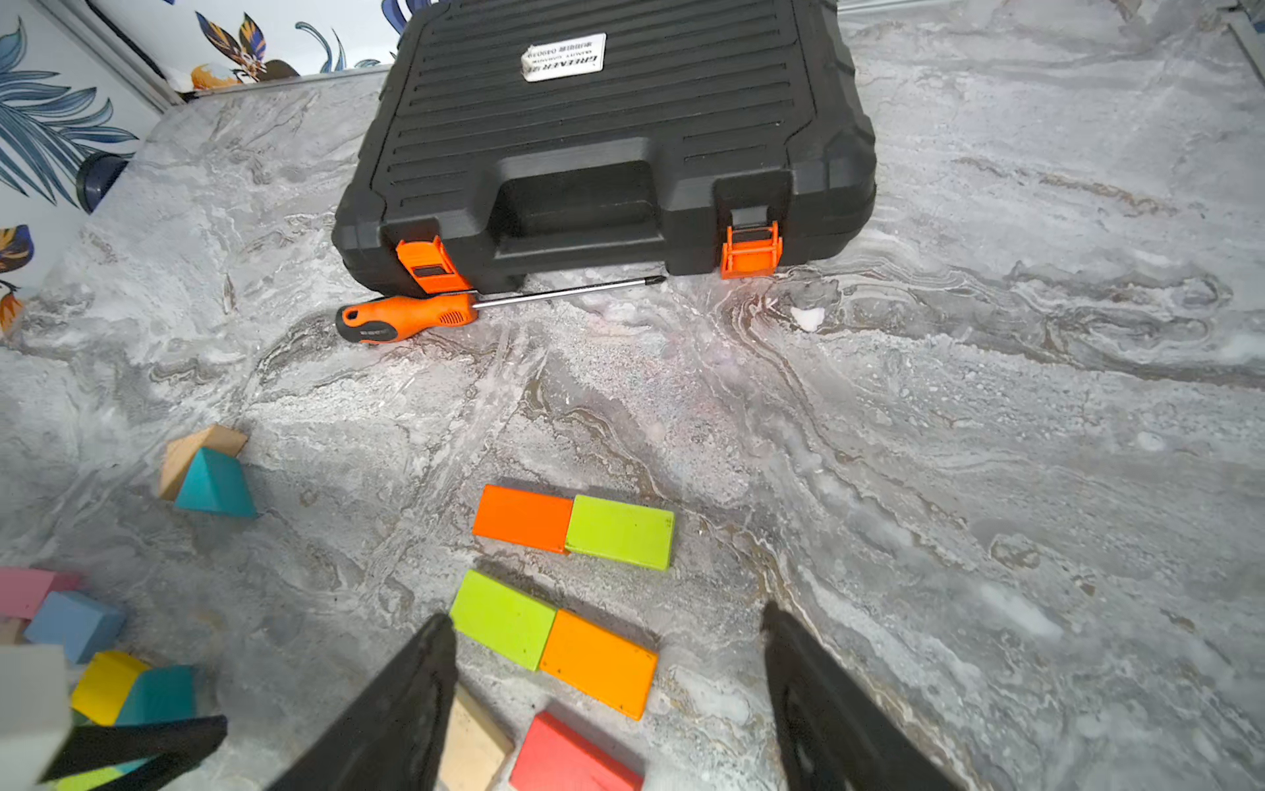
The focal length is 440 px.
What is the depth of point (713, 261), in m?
0.306
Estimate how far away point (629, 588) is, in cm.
25.6
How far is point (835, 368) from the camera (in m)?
0.283
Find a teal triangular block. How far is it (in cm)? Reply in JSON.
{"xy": [215, 487], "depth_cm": 31.2}
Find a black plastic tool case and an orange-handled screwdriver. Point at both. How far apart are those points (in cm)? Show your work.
Black plastic tool case: at (603, 137), depth ≈ 29.6 cm
Orange-handled screwdriver: at (412, 318), depth ≈ 33.8 cm
Difference across the image ≈ 18.2 cm
Depth difference = 33.8 - 29.6 = 4.2 cm
Total distance = √(difference across the image² + depth difference²) = √(18.2² + 4.2²) = 18.7 cm
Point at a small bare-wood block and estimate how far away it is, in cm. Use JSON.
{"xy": [197, 444], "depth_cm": 32.6}
